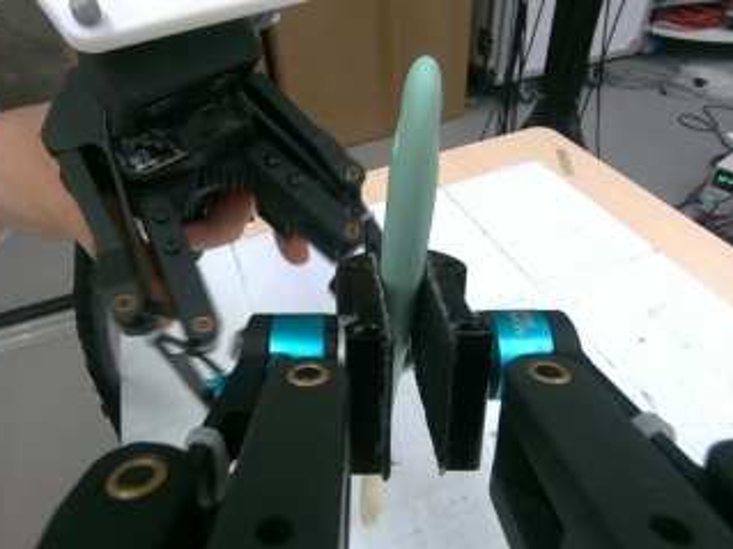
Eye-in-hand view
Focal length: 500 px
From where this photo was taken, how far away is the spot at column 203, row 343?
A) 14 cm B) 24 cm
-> A
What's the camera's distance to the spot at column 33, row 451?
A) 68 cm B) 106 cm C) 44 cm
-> B
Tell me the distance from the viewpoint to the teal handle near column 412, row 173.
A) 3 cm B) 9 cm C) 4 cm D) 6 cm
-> B
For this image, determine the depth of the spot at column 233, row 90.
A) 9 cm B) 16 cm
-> B
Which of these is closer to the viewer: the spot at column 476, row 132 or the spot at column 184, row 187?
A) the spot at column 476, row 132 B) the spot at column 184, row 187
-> B
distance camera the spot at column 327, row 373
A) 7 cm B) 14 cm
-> A
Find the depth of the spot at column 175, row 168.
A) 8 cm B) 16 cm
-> B
